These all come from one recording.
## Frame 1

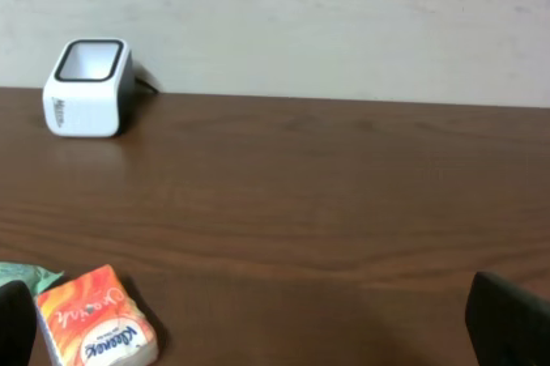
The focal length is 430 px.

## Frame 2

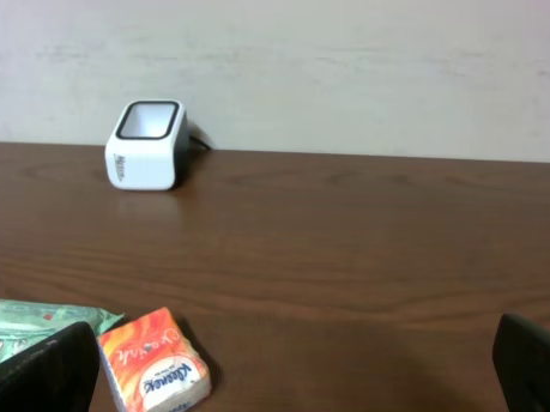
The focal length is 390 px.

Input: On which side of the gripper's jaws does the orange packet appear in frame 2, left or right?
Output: left
